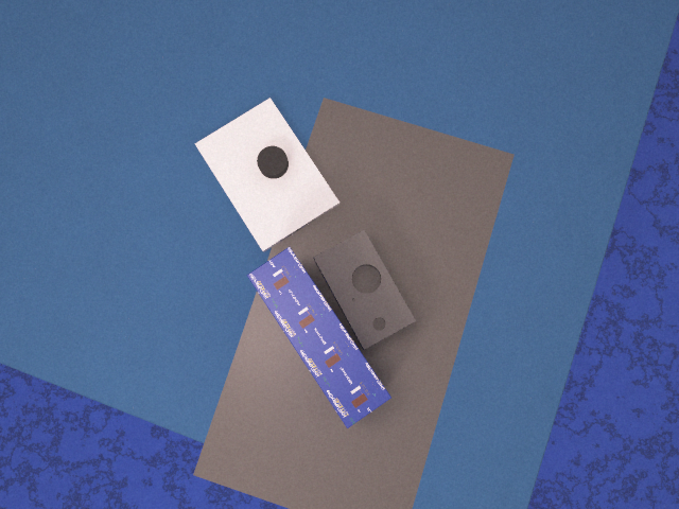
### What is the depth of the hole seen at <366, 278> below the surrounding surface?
1.3cm

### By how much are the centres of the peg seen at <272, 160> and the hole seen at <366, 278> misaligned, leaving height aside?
21.4cm

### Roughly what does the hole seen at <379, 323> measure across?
1.7cm

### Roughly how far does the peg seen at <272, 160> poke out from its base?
1.8cm

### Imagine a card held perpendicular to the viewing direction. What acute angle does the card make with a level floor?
9°

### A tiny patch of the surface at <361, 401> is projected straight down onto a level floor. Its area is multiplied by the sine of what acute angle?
90°

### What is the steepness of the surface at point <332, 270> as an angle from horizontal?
0°

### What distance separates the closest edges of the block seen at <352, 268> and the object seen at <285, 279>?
0.5cm

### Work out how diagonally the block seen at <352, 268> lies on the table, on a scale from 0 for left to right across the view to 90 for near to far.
61°

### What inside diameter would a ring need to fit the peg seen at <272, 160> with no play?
4.3cm

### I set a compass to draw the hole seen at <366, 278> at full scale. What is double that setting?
3.8cm

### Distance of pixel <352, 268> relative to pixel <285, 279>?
10.7cm

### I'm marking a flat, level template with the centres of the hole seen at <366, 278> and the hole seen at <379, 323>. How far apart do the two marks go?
6.0cm

